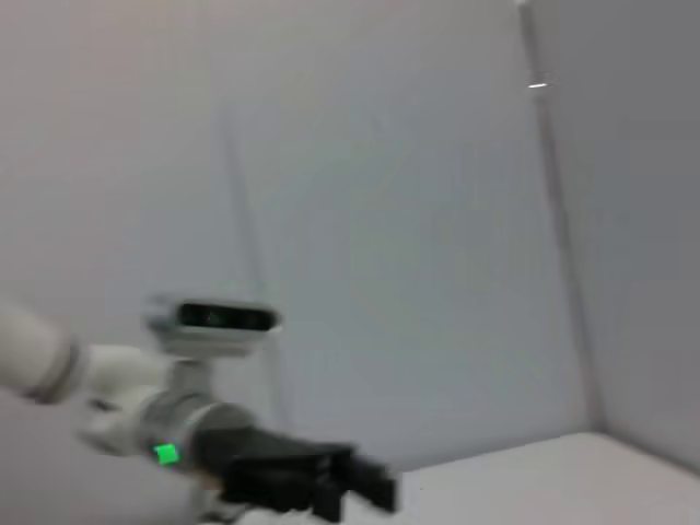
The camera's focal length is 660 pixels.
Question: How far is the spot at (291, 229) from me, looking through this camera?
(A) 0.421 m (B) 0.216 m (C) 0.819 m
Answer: (C)

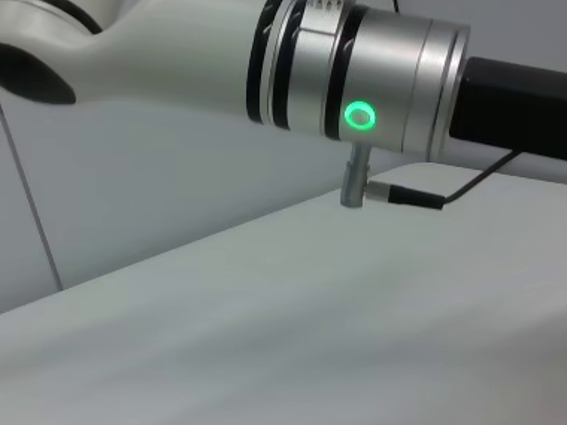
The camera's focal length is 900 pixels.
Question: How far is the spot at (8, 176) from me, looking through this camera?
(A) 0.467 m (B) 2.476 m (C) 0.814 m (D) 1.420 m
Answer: (C)

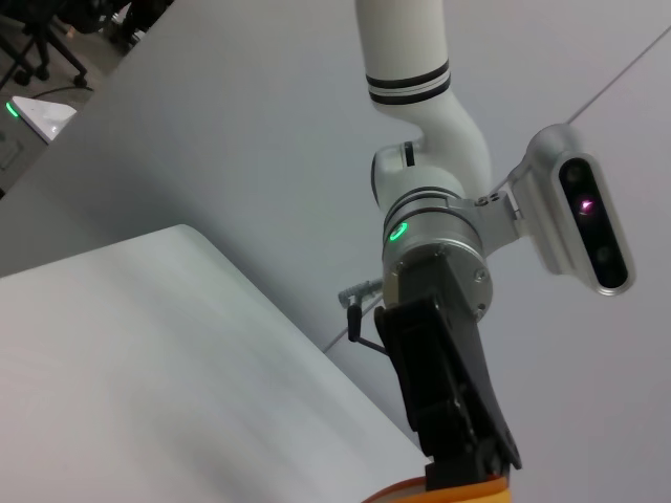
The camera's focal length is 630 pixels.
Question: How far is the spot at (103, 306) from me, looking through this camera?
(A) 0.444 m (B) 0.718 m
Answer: (A)

